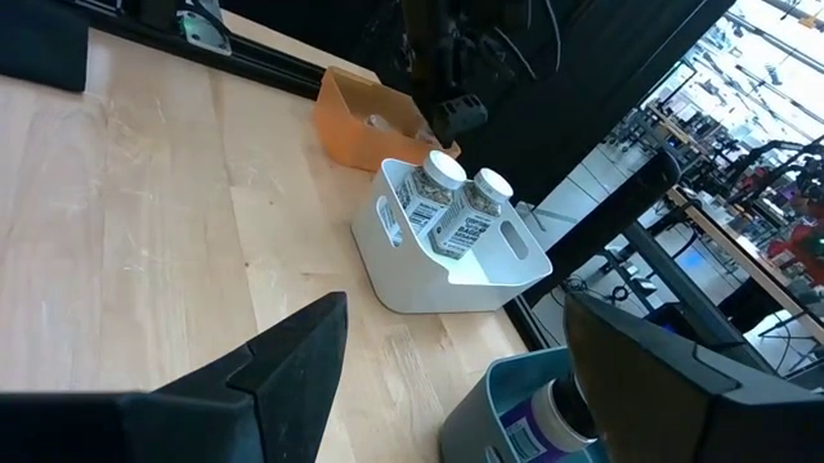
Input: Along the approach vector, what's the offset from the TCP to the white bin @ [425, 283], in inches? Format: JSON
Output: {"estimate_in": 9.1}
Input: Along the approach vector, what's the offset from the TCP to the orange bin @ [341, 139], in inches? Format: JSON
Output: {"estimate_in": 16.4}
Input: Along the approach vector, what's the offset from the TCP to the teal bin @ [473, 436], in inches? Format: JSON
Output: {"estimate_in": 4.8}
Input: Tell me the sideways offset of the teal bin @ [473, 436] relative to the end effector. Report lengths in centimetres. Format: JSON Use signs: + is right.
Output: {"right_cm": 2.8}
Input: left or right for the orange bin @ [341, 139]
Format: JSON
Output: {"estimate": "left"}
